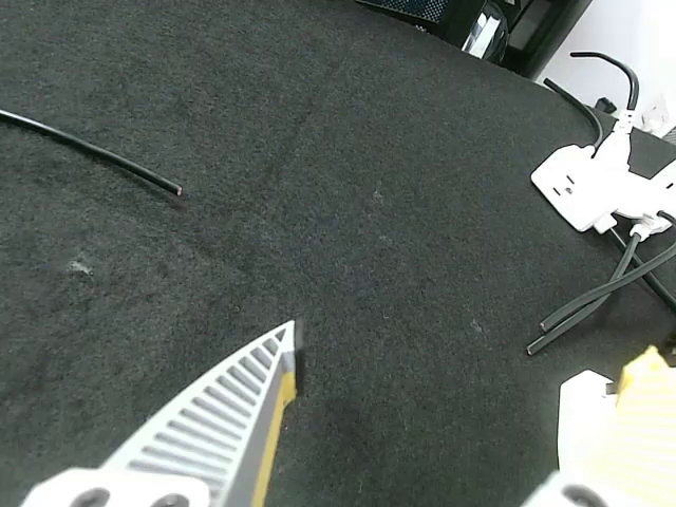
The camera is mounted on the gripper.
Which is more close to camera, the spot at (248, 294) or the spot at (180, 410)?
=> The spot at (180, 410).
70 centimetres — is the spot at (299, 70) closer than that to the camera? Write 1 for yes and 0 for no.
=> 1
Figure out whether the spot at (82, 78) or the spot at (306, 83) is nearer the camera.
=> The spot at (82, 78).
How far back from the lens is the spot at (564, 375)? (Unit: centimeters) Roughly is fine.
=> 23 centimetres.
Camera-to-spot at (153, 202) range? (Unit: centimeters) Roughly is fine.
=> 22 centimetres.
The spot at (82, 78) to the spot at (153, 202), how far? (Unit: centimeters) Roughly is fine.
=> 9 centimetres.
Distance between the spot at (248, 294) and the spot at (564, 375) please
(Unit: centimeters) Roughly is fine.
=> 16 centimetres.
